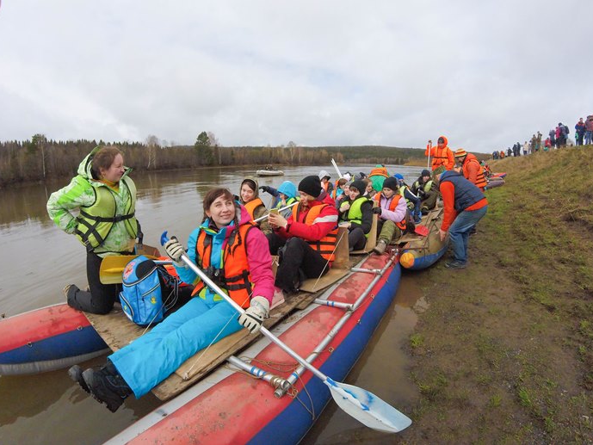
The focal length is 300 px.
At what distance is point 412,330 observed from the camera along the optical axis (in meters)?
4.43

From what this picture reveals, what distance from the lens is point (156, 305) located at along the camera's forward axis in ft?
10.8

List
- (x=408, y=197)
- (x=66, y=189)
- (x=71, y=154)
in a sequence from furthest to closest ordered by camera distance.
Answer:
(x=71, y=154)
(x=408, y=197)
(x=66, y=189)

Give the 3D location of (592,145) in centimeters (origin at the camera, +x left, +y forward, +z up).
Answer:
(-1230, 1248, 322)

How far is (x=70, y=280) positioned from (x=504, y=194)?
574 inches

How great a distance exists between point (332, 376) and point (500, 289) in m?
3.66

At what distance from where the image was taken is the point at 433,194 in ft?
34.5

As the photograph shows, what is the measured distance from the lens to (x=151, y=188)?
2616cm

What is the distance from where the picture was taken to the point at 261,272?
289 centimetres

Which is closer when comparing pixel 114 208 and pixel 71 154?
pixel 114 208

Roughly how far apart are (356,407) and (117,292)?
293 cm

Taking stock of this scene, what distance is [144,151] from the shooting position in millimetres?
52116

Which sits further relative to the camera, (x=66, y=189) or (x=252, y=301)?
(x=66, y=189)

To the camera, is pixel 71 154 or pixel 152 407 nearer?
pixel 152 407

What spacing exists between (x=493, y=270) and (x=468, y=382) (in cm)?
335

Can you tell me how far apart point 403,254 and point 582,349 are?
2888 mm

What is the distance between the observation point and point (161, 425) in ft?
6.93

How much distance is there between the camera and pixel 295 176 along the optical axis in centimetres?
4122

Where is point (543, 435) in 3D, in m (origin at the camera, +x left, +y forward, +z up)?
(-2.11, 2.56, -1.81)

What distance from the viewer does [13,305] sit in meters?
5.80

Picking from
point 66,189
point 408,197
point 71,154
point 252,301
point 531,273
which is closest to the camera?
point 252,301

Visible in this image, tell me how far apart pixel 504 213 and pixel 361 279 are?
726cm

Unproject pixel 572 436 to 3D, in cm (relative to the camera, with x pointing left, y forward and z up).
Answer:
(-228, 248, -177)
